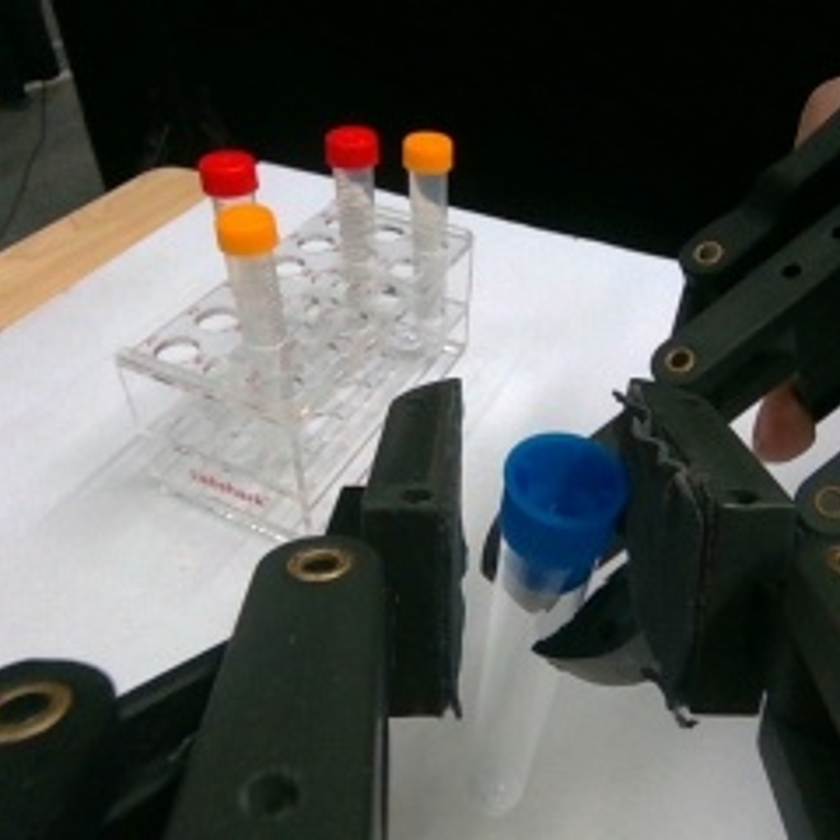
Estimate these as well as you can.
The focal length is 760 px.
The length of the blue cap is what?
2.2 centimetres

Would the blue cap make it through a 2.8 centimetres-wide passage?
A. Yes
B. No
A

